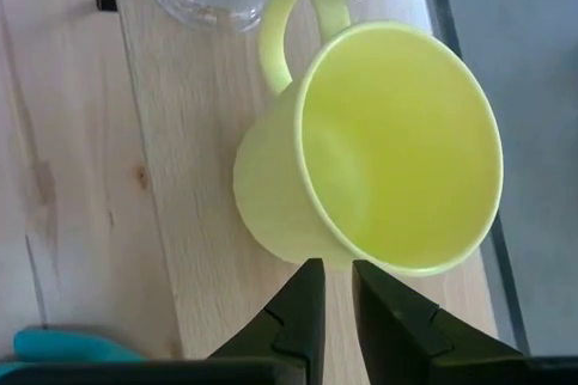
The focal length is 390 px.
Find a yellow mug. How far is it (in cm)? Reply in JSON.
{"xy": [369, 172], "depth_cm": 18.7}
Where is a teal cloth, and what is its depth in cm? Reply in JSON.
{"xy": [42, 346], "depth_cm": 25.3}
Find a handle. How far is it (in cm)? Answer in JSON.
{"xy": [332, 12], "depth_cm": 13.3}
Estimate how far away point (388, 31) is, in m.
0.13
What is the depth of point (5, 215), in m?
0.27
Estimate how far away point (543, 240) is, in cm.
178.5
